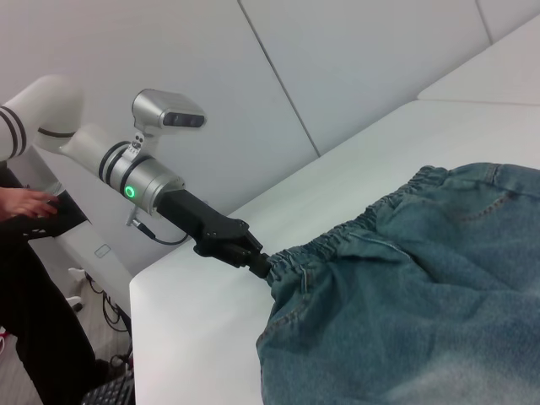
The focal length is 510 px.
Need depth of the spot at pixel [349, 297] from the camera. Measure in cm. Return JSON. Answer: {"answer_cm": 48.3}
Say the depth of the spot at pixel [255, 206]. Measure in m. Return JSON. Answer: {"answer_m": 0.866}
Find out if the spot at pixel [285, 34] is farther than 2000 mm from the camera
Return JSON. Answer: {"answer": false}
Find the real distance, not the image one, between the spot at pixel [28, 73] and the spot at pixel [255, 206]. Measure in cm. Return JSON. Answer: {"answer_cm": 39.5}
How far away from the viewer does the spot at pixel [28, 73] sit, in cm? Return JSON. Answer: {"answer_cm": 75.0}
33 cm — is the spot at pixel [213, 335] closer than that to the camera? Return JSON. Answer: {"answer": false}
